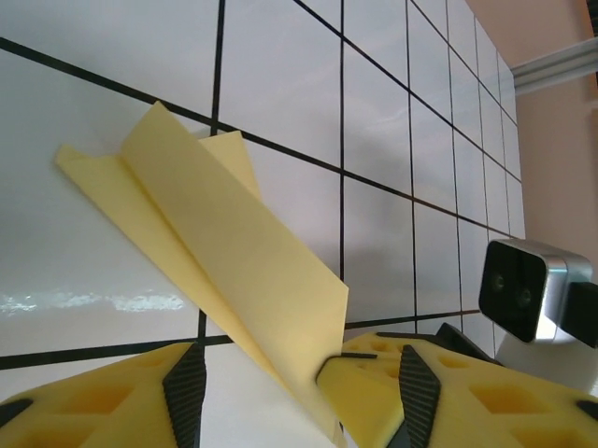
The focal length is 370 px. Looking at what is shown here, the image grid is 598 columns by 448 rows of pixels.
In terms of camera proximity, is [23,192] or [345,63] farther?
[345,63]

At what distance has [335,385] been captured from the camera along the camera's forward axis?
0.512ft

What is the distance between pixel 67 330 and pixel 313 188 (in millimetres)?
144

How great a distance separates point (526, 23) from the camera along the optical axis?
0.566 m

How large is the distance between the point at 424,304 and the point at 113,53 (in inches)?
11.13

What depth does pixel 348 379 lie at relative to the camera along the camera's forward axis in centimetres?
15.4

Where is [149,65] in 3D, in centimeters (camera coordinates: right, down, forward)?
(-6.2, -6.7, 15.4)

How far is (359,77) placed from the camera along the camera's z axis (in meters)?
0.273

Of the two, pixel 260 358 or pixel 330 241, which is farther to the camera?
pixel 330 241

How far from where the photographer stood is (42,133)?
124 mm

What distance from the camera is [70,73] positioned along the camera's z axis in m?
0.132

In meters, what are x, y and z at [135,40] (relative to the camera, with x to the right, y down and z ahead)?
(-0.067, -0.076, 0.150)

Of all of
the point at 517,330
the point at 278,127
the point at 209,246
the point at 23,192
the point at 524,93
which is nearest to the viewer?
the point at 23,192

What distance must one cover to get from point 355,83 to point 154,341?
0.711 ft

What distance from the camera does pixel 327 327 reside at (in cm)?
15.8

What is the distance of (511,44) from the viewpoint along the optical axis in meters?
0.609

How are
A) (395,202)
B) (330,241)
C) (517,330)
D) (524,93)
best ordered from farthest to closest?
(524,93) > (395,202) > (330,241) > (517,330)

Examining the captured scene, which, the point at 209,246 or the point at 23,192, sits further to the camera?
the point at 209,246

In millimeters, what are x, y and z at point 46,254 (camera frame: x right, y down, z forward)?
(-83, 9, 121)

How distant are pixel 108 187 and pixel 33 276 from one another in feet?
0.129

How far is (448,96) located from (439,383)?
1.314 ft

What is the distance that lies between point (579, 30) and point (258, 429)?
74.9 cm

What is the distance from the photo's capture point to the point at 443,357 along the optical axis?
0.255 feet
